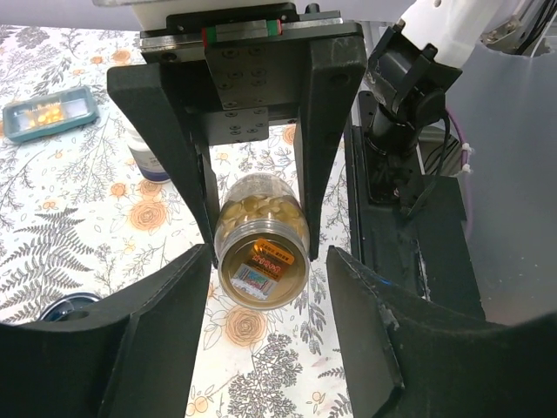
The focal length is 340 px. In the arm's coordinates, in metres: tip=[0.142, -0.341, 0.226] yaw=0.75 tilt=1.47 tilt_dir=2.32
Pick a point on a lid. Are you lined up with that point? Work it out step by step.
Lid: pixel (264, 266)
Where the gripper would land if lowered vertically: (268, 253)
Gap right in the picture ≈ -0.002 m
Gap up in the picture ≈ -0.005 m
Picture right, in the arm's axes = (cos(yaw), sin(yaw)) = (cos(0.75), sin(0.75)) = (0.732, 0.682)
Picture up, in the arm's axes = (-sin(yaw), cos(yaw)) = (-0.682, 0.732)
Move = gap right * picture right + gap up * picture up = -0.002 * (0.732, 0.682) + (-0.005) * (-0.682, 0.732) = (0.002, -0.005) m
Target = tip + move = (0.142, -0.341) + (0.002, -0.005) = (0.144, -0.346) m
Length of the move = sqrt(0.002^2 + (-0.005)^2) = 0.005 m
Lined up (within 0.02 m)? 0.005 < 0.02, so yes
